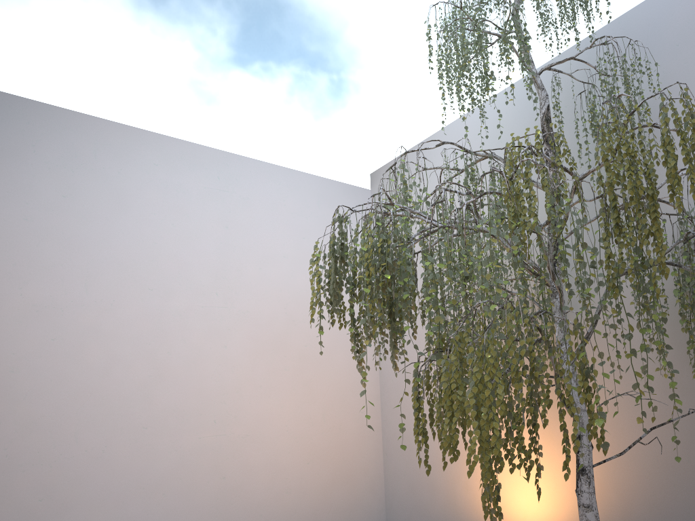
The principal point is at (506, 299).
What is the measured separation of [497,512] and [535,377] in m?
0.46

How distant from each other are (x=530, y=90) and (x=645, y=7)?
140cm

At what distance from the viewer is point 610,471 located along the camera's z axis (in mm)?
3265

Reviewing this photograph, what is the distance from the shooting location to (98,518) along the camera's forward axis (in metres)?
3.23

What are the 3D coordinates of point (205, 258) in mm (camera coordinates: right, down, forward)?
(-2119, -286, 3982)

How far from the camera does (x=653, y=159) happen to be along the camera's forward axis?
2.15 meters

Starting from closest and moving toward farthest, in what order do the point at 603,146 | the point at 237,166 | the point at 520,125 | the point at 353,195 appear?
the point at 603,146, the point at 520,125, the point at 237,166, the point at 353,195

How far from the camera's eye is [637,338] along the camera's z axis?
3.23 meters

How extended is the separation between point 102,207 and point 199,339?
101 cm

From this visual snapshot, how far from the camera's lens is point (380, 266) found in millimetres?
2331

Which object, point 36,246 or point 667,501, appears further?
point 36,246

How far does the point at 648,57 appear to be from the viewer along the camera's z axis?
3.37 metres

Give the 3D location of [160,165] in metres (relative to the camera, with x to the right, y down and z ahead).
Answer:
(-2.39, -0.91, 3.89)

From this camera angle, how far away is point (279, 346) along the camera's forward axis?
424cm

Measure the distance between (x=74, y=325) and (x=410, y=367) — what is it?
2.19m

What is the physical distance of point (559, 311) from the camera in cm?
289

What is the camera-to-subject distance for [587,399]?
6.06ft

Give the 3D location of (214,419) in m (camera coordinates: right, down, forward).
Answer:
(-1.94, 0.80, 3.80)

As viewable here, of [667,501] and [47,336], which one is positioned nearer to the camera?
[667,501]

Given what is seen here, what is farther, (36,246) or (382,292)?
(36,246)

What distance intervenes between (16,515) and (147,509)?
2.01ft

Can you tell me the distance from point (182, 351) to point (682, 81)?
138 inches

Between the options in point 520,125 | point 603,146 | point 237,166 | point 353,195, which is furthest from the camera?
point 353,195
